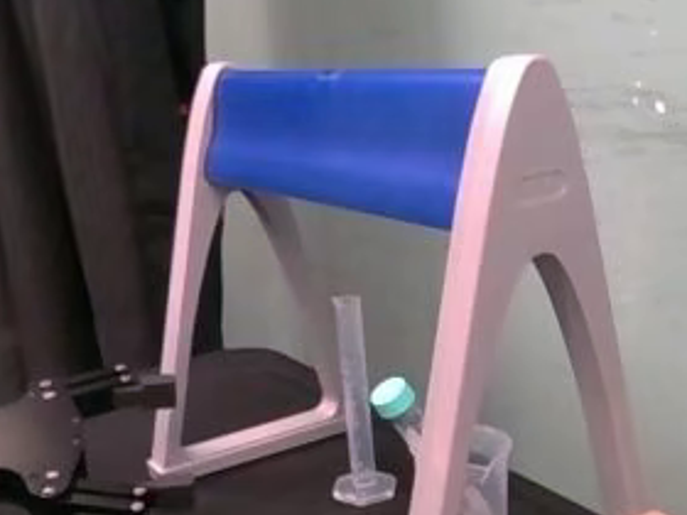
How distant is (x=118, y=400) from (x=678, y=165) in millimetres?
525

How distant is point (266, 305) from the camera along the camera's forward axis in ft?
4.873

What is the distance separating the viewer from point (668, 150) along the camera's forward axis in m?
0.825

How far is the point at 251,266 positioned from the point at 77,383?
3.277 ft

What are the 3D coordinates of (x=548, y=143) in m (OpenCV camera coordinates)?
(0.083, -0.045, 0.411)

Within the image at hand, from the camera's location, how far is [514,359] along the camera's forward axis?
103.1 centimetres

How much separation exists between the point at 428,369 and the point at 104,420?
48.8 centimetres

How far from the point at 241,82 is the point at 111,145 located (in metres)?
0.406

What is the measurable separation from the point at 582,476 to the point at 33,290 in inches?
25.70

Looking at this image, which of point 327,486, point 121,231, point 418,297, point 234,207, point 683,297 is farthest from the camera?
point 234,207

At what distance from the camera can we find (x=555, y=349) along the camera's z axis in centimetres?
97.0

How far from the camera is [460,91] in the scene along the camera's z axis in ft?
1.409

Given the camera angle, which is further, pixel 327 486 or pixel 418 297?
pixel 418 297

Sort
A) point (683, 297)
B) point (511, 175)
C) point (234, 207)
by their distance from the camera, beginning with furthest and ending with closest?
point (234, 207) > point (683, 297) > point (511, 175)

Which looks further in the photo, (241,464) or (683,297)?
(683,297)

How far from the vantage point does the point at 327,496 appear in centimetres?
62.2

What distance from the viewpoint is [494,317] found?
411 mm

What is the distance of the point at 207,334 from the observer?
1.389m

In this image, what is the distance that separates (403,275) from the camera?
1.176 m

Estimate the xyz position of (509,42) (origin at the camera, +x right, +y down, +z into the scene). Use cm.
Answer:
(15.5, -19.9, 96.3)

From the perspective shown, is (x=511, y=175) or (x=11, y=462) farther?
(x=11, y=462)

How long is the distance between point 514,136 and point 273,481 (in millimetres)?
339

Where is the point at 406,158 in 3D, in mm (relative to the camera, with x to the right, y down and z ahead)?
(28, -44, 460)
